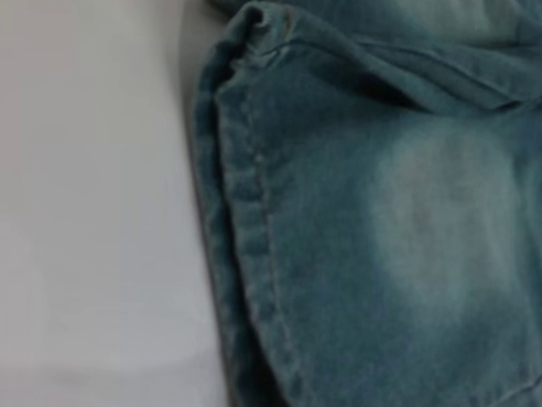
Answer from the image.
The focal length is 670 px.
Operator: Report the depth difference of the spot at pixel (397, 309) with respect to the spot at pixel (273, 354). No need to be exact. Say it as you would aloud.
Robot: Six centimetres
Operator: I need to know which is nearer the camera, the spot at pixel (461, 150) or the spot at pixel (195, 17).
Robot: The spot at pixel (195, 17)
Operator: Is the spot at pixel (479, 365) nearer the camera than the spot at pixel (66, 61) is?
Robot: Nope
